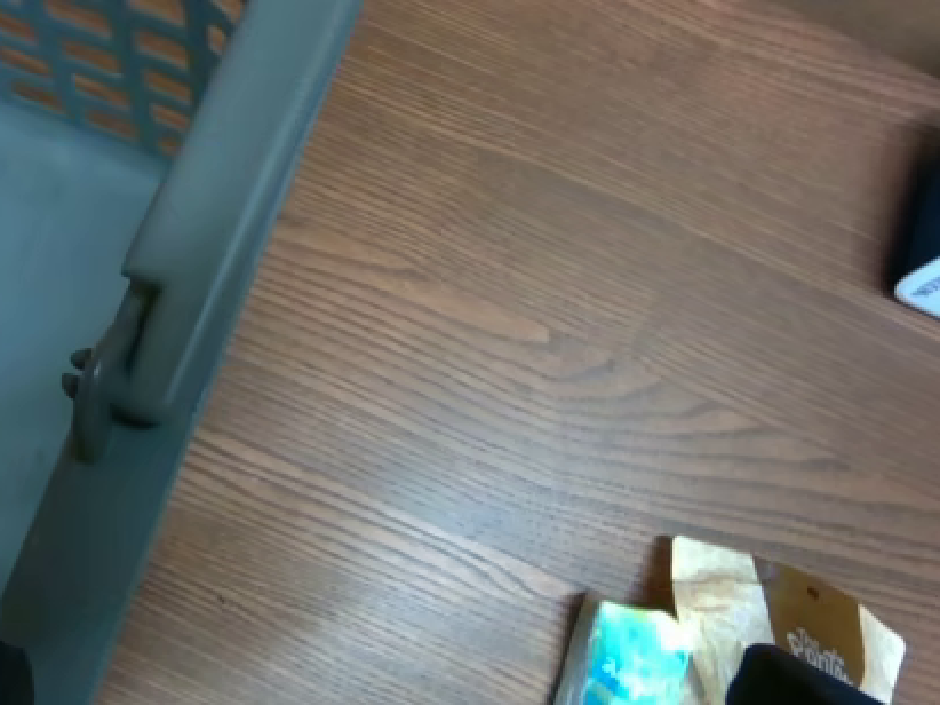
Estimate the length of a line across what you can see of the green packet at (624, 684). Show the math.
True span ≈ 5.5 cm
Edge pixels: (564, 669), (679, 698)
Span in the image = √((679 - 564)² + (698 - 669)²) = 119 px
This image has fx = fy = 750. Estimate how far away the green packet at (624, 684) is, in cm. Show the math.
Distance from the camera = focal length × true span / span in the image = 750 × 5.5 / 119 = 34.7 cm
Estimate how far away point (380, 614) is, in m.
0.38
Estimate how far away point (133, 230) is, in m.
0.39
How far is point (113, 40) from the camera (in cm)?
28.4
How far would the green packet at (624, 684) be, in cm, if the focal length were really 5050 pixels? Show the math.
Distance from the camera = focal length × true span / span in the image = 5050 × 5.5 / 119 = 233.4 cm
